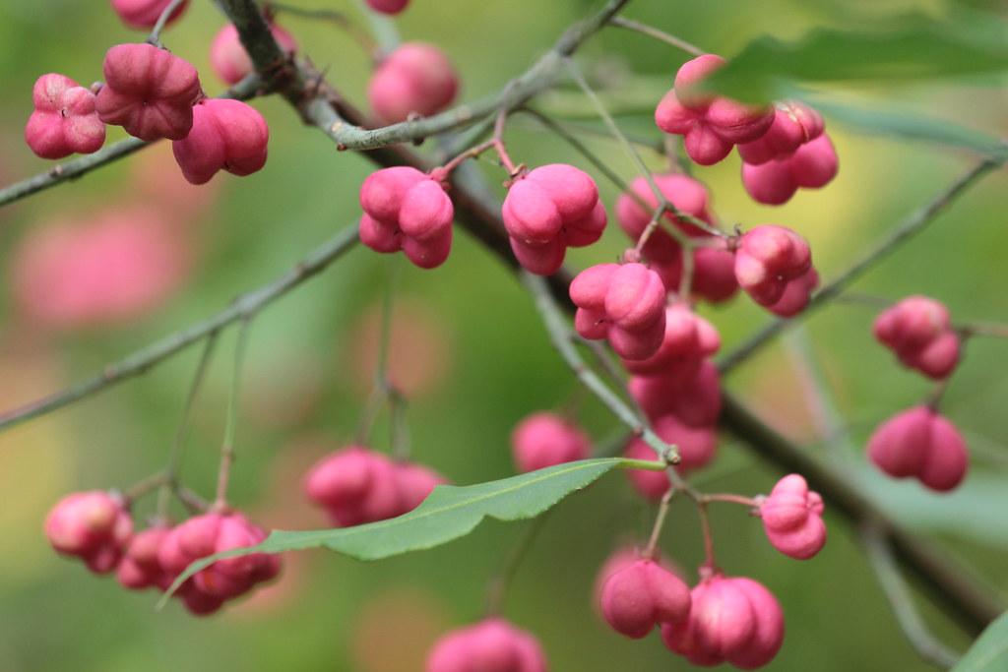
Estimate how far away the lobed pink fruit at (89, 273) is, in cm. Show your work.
Opposite edges: (13, 289), (185, 246)
Physical size ~ 3.9 cm
Apparent size = sqrt((185 - 13)**2 + (289 - 246)**2) = 177 px
Focal length ~ 5360 px
Depth = focal length * physical size / apparent size = 5360 * 3.9 / 177 = 118.1 cm
